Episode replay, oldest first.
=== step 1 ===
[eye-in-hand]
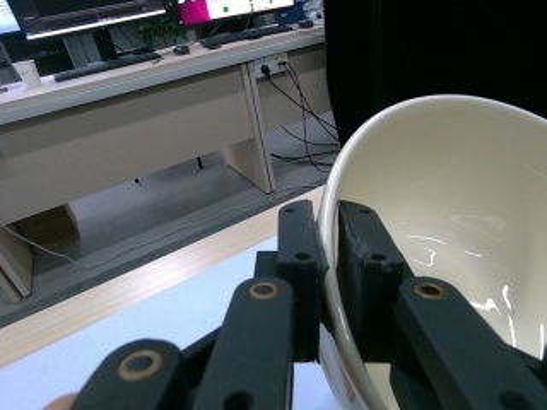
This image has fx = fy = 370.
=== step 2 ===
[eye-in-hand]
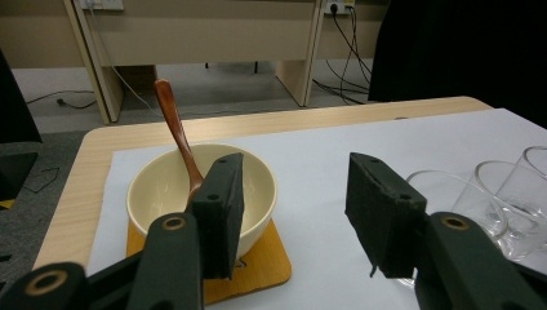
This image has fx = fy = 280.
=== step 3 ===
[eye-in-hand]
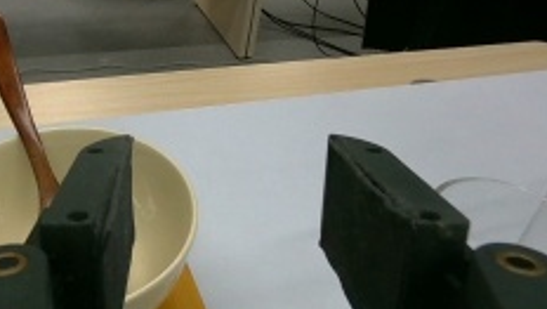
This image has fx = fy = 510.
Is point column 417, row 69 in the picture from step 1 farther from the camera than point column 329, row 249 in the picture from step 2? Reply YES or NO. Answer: YES.
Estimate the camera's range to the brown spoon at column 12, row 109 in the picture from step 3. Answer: ~0.8 feet.
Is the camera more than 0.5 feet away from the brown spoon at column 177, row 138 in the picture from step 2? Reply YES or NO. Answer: YES.
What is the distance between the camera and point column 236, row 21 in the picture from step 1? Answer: ~6.5 feet.
